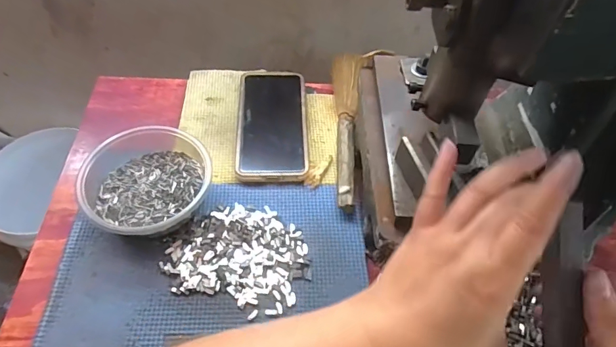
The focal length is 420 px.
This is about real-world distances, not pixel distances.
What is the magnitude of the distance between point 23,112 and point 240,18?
2.049ft

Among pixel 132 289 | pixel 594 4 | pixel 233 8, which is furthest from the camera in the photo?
pixel 233 8

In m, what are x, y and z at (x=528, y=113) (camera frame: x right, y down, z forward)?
(0.196, -0.053, 0.373)

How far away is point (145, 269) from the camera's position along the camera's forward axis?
0.375 meters

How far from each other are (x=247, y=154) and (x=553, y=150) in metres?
0.283

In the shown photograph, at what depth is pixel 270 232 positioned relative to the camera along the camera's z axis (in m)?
0.396

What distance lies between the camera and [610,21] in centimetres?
19.0

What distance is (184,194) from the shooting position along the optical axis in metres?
0.386

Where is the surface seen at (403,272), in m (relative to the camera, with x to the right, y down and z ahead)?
(0.059, 0.061, 0.260)

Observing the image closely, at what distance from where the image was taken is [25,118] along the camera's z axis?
975 millimetres

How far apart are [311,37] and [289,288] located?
432mm

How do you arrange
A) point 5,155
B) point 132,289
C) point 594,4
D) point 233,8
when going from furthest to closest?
point 5,155 > point 233,8 > point 132,289 > point 594,4

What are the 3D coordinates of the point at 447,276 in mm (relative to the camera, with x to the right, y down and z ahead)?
(78, 58, 236)

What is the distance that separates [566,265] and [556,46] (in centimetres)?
13.3

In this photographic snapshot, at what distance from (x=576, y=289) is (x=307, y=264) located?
0.210 metres

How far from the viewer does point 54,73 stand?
87.6 centimetres

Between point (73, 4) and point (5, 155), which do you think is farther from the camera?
point (5, 155)

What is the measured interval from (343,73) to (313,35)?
16.7 centimetres

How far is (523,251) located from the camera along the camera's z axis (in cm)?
22.2

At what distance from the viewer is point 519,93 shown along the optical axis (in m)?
0.389

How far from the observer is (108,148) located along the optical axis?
398 mm

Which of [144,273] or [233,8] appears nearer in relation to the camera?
[144,273]
